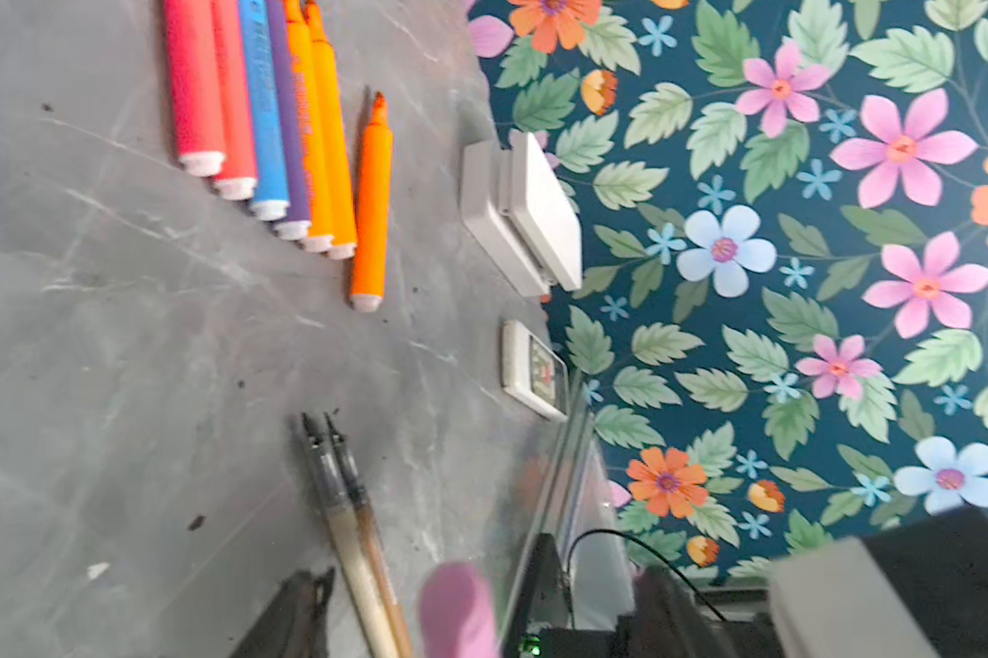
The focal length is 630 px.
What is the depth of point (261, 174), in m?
0.251
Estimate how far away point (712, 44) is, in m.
0.564
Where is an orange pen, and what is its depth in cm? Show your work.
Position in the image: (380, 141)
Endpoints: (366, 311), (380, 93)
Size in pixels = √((380 - 366)² + (311 - 93)²) = 218 px
Actual size ≈ 12.0 cm
Distance = focal length · actual size / size in pixels = 630 · 12.0 / 218 = 34.7 cm
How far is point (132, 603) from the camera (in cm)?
18.8
